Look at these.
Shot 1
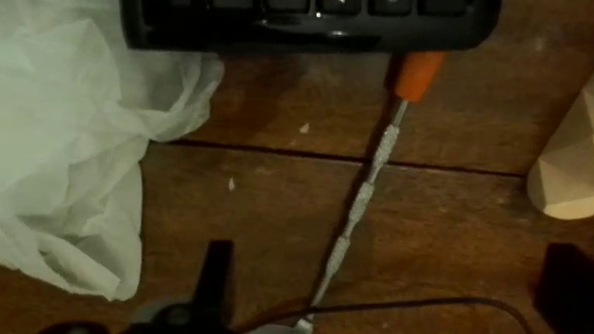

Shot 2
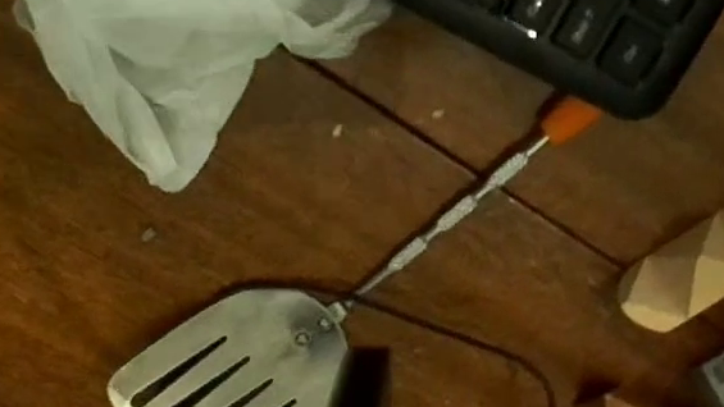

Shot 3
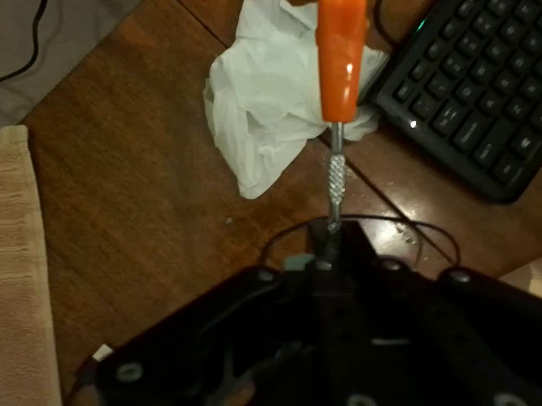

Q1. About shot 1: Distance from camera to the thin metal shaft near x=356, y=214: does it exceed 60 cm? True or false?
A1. False

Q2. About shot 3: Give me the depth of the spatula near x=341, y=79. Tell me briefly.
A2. Around 15.0 cm.

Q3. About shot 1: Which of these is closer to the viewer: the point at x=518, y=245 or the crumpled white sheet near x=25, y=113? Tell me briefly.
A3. The crumpled white sheet near x=25, y=113 is closer.

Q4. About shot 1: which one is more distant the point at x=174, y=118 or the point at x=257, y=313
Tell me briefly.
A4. Looks like the point at x=257, y=313.

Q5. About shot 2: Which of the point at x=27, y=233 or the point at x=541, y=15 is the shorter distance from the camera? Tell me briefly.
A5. the point at x=541, y=15

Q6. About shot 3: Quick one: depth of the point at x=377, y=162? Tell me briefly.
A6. Around 32.1 cm.

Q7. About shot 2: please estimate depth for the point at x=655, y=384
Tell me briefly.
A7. 41.1 cm, roughly.

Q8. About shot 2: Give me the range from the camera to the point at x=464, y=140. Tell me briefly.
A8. Roughly 37.7 cm from the viewpoint.

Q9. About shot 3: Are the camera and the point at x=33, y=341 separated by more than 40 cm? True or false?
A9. False

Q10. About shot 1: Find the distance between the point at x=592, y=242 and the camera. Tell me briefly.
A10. Approximately 28.2 cm.

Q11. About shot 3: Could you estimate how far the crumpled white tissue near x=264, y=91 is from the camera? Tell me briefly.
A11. Somewhere near 29.3 cm.

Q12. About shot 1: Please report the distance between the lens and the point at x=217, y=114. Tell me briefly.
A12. Somewhere near 24.3 cm.

